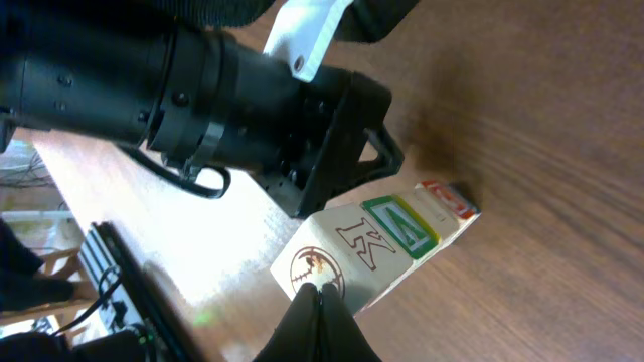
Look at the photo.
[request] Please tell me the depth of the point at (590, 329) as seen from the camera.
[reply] 0.18 metres
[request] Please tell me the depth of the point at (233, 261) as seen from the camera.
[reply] 0.32 metres
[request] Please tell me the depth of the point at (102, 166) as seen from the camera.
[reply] 0.47 metres
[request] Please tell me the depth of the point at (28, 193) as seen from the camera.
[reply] 2.18 metres
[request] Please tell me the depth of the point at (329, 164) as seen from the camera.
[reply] 0.14 metres
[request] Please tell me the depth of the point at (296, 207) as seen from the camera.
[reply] 0.14 metres
